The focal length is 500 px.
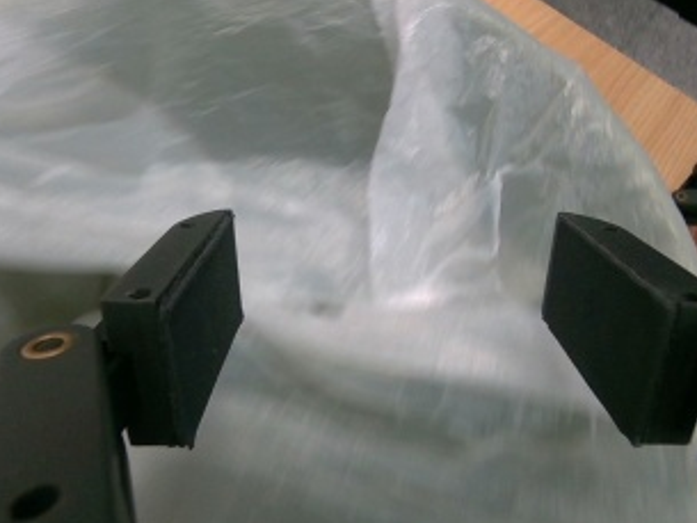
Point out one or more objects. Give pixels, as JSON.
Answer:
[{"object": "loose film", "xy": [385, 192]}]

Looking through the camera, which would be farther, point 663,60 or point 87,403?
point 663,60

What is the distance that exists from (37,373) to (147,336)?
0.014 meters

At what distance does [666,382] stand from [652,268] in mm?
19

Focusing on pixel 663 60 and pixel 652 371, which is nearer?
pixel 652 371

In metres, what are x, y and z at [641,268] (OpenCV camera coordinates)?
(0.049, 0.001, 0.081)

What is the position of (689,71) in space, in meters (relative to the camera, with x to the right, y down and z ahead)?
(0.880, -0.490, 1.238)

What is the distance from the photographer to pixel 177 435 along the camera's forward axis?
0.080m

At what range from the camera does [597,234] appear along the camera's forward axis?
9.4 cm

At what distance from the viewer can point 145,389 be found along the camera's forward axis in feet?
0.253

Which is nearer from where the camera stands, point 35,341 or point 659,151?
point 35,341

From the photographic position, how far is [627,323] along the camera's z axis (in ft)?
0.265

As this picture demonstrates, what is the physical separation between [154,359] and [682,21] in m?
1.668

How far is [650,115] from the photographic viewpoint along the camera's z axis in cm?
39.2

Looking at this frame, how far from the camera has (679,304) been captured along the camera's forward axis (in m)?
0.070

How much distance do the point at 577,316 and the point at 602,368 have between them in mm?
12

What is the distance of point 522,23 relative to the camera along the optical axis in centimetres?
41.9

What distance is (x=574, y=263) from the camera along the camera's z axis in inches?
3.85
